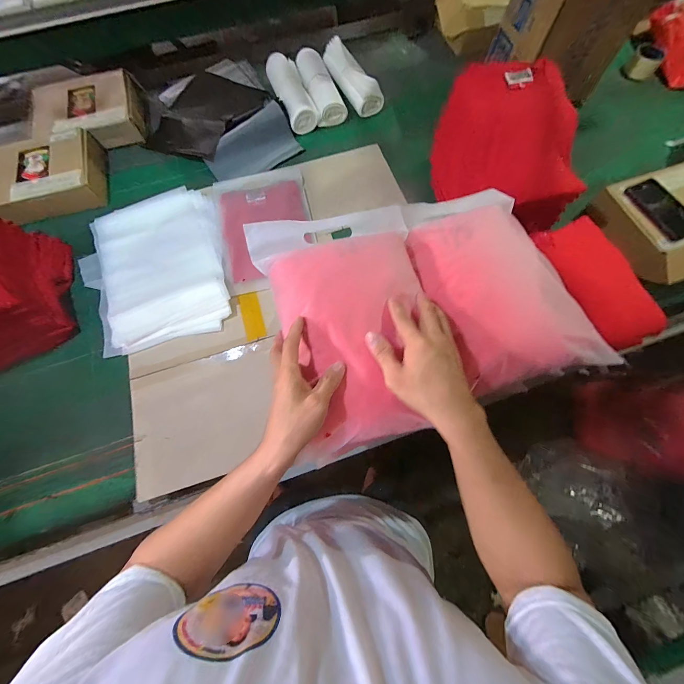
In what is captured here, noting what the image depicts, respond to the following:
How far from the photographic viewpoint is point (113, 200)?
806mm

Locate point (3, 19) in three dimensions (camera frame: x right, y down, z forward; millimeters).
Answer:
(-1671, -1593, 1439)

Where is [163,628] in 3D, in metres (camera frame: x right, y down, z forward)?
(-0.135, 0.216, 0.220)

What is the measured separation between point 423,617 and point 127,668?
218mm

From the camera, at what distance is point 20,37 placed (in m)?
1.54

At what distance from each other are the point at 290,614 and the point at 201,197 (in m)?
0.91

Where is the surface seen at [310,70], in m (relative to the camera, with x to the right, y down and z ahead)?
(-0.100, -0.861, 0.925)

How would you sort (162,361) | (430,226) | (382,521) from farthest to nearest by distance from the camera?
(162,361), (382,521), (430,226)

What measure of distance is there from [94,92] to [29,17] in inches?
55.80

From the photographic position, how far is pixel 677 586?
943mm

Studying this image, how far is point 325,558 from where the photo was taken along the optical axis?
337 millimetres

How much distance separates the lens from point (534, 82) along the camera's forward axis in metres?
0.55

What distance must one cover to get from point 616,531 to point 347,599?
4.767 ft

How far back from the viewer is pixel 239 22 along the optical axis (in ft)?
4.45

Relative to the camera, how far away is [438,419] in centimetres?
30.7

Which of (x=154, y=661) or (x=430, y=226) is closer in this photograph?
(x=154, y=661)

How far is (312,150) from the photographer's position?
919 mm

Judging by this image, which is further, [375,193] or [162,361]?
[375,193]

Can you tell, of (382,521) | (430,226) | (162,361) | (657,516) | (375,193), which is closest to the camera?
(430,226)

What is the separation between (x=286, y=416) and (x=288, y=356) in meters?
0.07

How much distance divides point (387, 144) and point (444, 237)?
2.220 feet

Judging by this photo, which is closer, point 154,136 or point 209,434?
point 209,434

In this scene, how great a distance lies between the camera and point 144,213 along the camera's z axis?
2.534 ft
